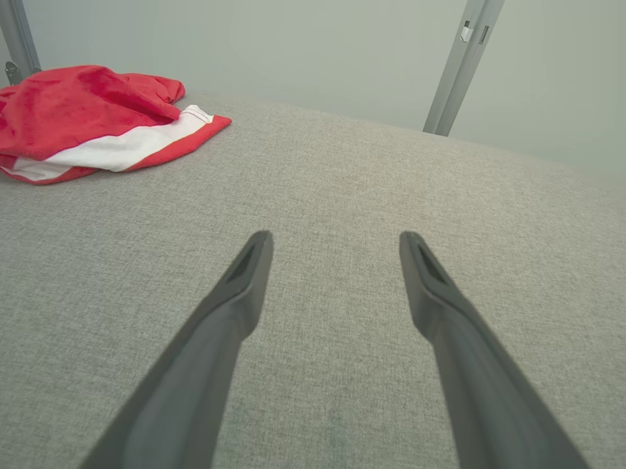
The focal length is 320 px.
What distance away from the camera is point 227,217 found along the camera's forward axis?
0.242 metres

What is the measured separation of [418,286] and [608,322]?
228 millimetres

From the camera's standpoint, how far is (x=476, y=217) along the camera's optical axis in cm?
27.9

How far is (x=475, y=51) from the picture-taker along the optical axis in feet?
2.104

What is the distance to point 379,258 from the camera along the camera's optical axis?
9.02 inches

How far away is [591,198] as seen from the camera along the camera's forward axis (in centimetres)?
34.7

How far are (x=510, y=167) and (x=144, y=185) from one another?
404 millimetres

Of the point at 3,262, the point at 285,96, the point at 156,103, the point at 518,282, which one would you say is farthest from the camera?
the point at 285,96

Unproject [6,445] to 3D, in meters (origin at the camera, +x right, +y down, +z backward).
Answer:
(-0.138, 0.095, -0.140)

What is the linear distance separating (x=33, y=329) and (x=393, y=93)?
73.8 cm

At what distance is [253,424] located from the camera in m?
0.155

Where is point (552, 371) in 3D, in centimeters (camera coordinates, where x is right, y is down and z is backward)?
(14.5, 8.3, -18.4)

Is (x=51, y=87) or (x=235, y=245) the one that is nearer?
(x=235, y=245)

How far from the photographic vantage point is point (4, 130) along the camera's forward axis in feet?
0.763

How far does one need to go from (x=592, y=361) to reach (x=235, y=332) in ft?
0.766

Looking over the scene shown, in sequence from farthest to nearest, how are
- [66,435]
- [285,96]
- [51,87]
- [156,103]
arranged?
[285,96] → [156,103] → [51,87] → [66,435]

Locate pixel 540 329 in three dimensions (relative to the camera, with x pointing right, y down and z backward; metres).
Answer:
(0.151, 0.063, -0.203)

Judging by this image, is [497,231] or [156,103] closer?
[497,231]

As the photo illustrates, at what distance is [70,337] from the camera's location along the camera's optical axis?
0.556 ft

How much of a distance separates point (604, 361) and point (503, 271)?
0.263 ft

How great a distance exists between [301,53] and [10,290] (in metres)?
0.678

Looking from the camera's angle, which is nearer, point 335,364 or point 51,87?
point 335,364

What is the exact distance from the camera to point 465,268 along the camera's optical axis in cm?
23.2
